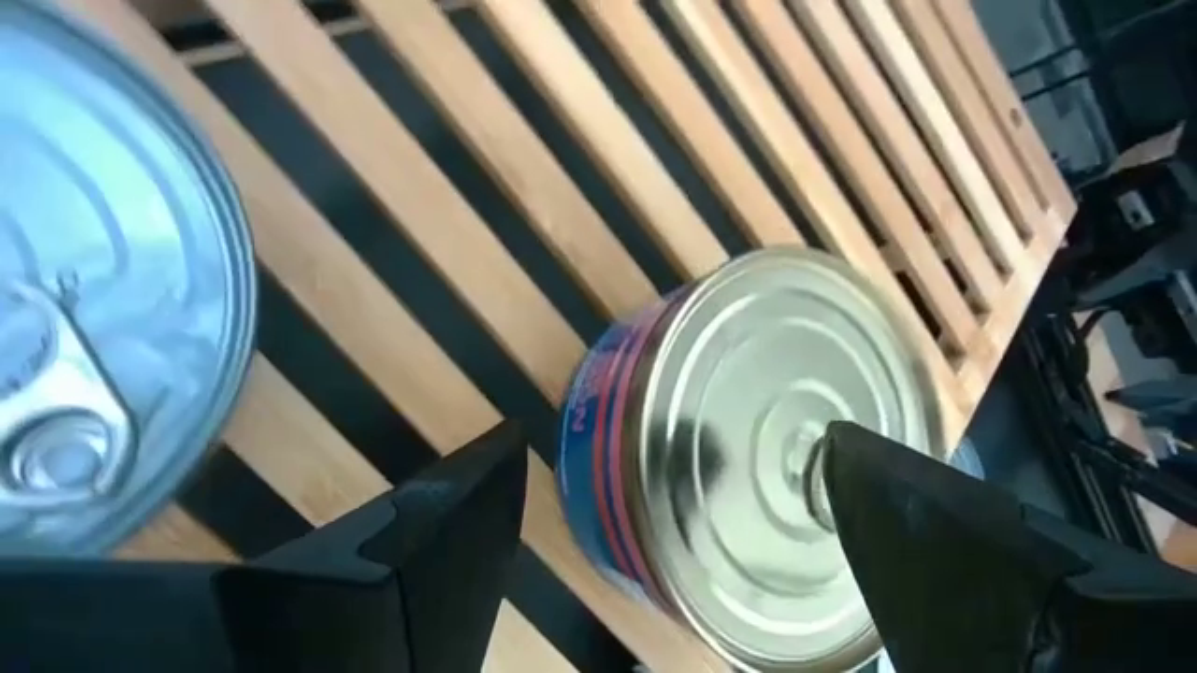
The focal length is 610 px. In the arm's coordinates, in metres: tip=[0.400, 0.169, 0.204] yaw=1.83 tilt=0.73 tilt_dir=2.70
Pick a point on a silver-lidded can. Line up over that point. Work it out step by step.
Silver-lidded can: at (767, 354)
Where the gripper would land: (659, 447)
Error right in the picture: about 0.024 m
Error up in the picture: about 0.019 m
Picture right, in the arm's axes = (cos(yaw), sin(yaw)) = (cos(1.83), sin(1.83)) = (-0.256, 0.967)
Picture up, in the arm's axes = (-sin(yaw), cos(yaw)) = (-0.967, -0.256)
Move = error right * picture right + error up * picture up = 0.024 * (-0.256, 0.967) + 0.019 * (-0.967, -0.256) = (-0.025, 0.018) m
New position = tip + move = (0.400, 0.169) + (-0.025, 0.018) = (0.375, 0.187) m
Distance to move = sqrt((-0.025)^2 + 0.018^2) = 0.031 m
Lined up already (within 0.02 m)? 0.031 >= 0.02, so no
